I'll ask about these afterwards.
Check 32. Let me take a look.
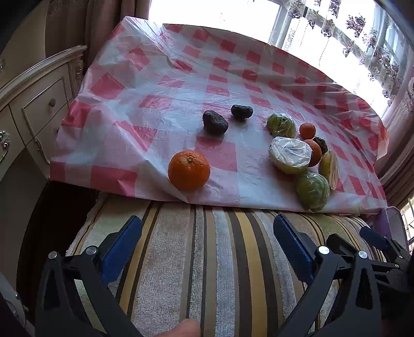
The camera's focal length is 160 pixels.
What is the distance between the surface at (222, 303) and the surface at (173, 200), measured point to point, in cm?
10.4 cm.
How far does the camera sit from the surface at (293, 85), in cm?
51.6 cm.
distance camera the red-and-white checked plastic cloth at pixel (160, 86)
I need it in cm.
31.3 cm.
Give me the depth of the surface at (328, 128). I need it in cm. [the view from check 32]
40.5 cm.
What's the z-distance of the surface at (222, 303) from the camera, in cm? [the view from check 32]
7.8 cm.
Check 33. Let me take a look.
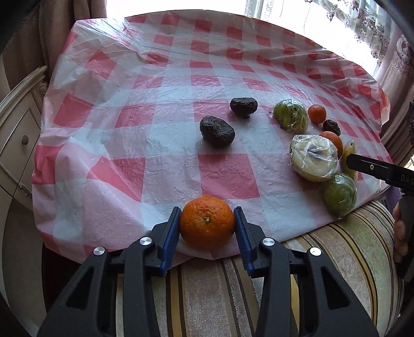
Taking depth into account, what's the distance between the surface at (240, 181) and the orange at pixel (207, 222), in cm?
7.0 cm.
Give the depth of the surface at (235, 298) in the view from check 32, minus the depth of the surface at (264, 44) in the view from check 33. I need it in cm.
-33.2 cm.
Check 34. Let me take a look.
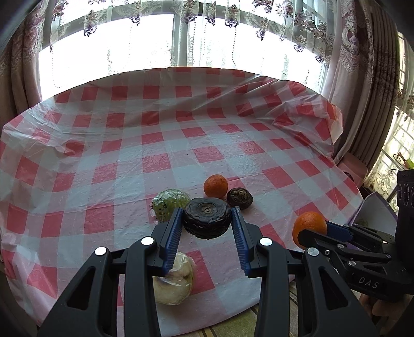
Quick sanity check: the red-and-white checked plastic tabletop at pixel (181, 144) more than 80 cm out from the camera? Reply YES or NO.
NO.
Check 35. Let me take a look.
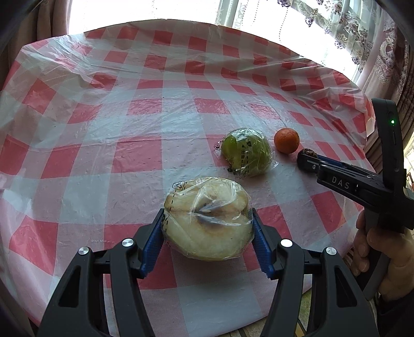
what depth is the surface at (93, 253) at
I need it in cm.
6.1 cm.
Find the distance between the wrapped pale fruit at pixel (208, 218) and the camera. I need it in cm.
9.9 cm.
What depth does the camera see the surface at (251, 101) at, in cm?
31.6 cm.
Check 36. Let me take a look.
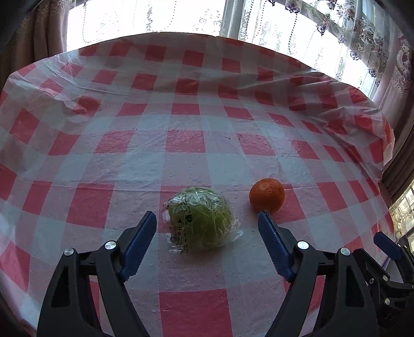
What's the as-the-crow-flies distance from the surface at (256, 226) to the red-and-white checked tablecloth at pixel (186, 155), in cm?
12.6 cm.
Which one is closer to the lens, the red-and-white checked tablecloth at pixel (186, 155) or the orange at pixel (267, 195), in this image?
The orange.
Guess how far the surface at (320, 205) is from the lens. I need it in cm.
18.2 cm.
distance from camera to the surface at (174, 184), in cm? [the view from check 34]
27.2 cm.
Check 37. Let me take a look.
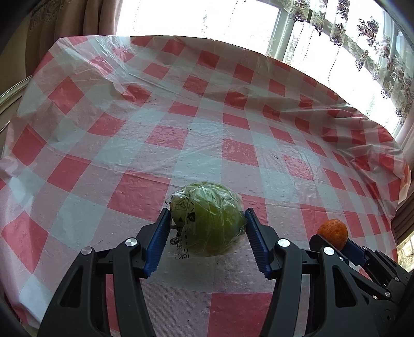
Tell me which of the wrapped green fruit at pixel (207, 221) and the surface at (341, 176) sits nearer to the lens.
The wrapped green fruit at pixel (207, 221).
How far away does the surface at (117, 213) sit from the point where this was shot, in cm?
13.4 cm.
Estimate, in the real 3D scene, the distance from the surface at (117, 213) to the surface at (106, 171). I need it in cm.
6.1 cm.
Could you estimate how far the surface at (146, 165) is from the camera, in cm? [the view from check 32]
14.2 cm.
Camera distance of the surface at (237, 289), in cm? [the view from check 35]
9.8 cm.
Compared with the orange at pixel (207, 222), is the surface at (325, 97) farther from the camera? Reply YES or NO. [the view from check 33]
YES.
